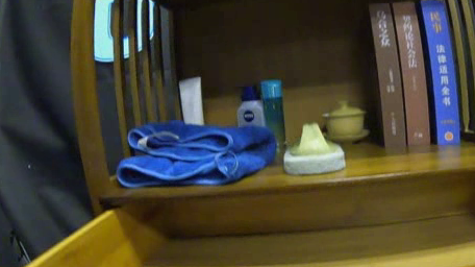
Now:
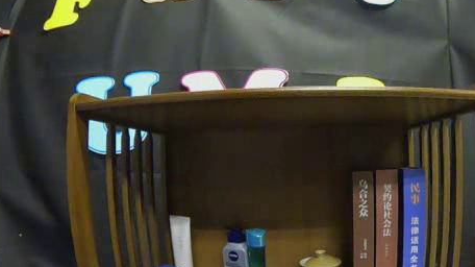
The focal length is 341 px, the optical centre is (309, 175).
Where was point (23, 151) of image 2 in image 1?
[29, 79]
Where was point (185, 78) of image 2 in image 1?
out of view
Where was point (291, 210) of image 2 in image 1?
[308, 70]
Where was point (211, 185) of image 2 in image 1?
[223, 53]
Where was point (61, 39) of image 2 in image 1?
out of view
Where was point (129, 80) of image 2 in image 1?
out of view
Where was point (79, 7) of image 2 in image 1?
out of view
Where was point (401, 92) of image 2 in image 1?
out of view
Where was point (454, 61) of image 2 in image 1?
out of view
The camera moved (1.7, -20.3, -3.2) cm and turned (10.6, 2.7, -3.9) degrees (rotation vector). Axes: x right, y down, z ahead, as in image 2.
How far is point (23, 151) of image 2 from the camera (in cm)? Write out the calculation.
Match in image 1: (29, 79)
Lens distortion: too large to triangulate
Depth by eye ≈ 91.5 cm
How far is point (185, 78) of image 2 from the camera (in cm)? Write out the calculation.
Match in image 1: out of view, so can't triangulate
Depth by eye ≈ 100.4 cm
